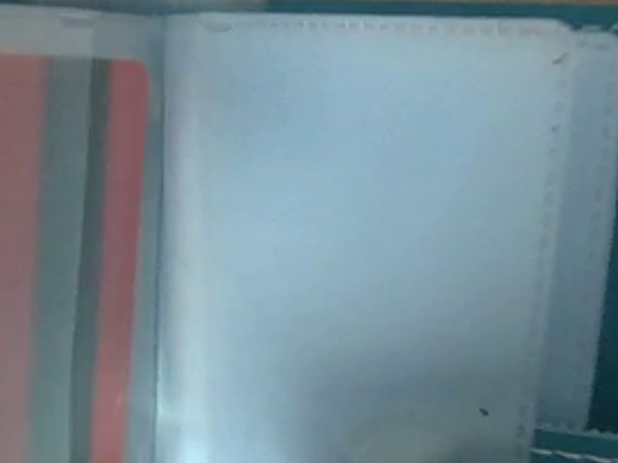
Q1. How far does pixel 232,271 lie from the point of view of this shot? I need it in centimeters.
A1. about 12.1 cm

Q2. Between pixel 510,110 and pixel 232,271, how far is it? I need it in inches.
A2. about 1.7 in

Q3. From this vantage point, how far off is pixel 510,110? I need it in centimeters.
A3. about 9.7 cm

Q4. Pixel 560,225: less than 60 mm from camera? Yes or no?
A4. no

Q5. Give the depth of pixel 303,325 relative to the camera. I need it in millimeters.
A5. about 115 mm

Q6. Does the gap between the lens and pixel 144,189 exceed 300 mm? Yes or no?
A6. no

